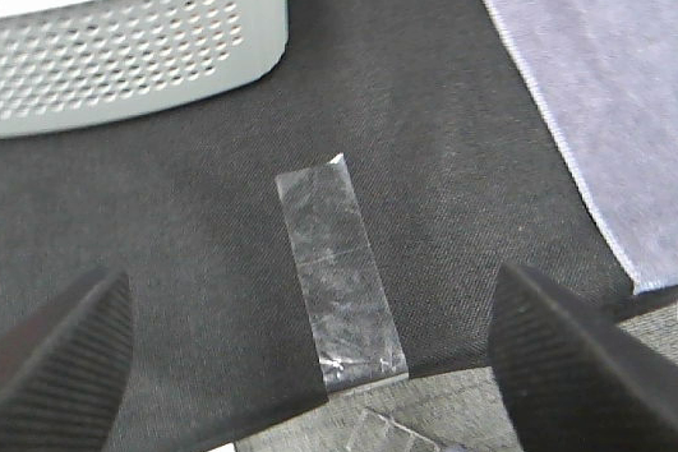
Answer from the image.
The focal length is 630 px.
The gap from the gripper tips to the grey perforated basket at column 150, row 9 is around 9.4 in.
